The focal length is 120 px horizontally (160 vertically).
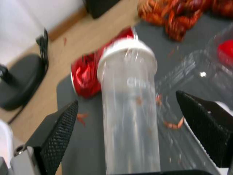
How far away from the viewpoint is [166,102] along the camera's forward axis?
183 mm

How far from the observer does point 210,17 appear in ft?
0.76

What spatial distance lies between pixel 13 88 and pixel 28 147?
14.02 inches

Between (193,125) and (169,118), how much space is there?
84 millimetres

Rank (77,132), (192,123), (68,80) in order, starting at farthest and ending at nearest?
(68,80)
(77,132)
(192,123)

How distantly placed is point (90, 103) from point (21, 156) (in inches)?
7.28

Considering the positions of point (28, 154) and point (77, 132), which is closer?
point (28, 154)

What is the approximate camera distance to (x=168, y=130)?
17.0cm

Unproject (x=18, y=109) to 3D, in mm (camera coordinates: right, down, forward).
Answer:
(-263, 45, 319)

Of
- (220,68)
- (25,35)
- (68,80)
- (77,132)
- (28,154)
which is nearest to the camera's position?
(28,154)

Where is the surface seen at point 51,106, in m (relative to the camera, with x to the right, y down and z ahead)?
(-0.158, 0.034, 0.288)

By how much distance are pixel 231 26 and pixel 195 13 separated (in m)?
0.06

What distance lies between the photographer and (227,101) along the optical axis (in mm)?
157

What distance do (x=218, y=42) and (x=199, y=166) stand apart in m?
0.16

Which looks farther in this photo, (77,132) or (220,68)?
(77,132)

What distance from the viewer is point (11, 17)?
36.3 centimetres

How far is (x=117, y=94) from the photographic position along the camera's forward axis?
0.14 metres

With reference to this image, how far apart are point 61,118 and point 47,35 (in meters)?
0.40

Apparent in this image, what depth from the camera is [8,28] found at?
0.38m

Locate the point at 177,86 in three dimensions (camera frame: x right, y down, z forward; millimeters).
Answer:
(98, -2, 188)

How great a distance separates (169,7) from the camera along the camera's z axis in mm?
253

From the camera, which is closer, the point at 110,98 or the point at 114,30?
the point at 110,98

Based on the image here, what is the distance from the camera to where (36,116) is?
0.953 ft
